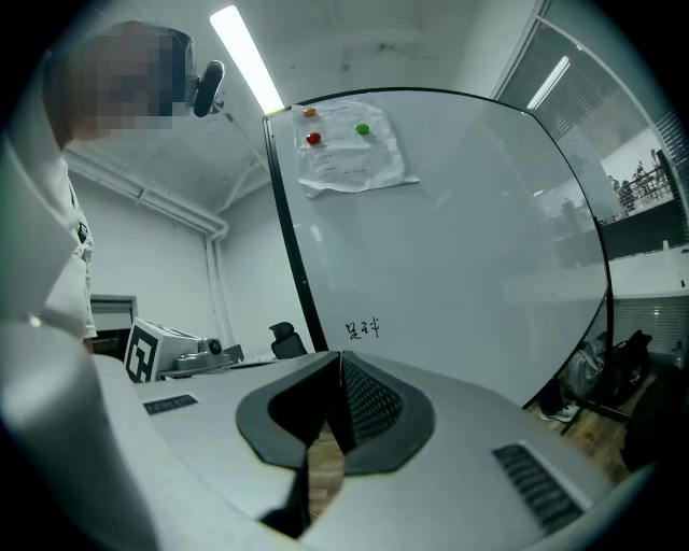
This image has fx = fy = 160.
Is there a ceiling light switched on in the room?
Yes, a ceiling light is switched on.
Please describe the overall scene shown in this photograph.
The wide-angle view shows an indoor room with pale walls, seen from above a grey gripper with dark jaws. A large board stands ahead, with a sheet attached near its top and a little handwriting lower down. A person in light clothing is at the left, and windows with blinds are visible at the right.
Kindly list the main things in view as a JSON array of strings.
["whiteboard", "paper sheet", "red magnet", "green magnet", "orange magnet", "ceiling light", "person", "white box with a black pattern", "pipes", "window blinds", "gripper"]
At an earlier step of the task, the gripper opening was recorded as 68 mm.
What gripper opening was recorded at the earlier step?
It was 68 mm.
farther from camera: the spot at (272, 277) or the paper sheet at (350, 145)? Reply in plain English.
That would be the spot at (272, 277).
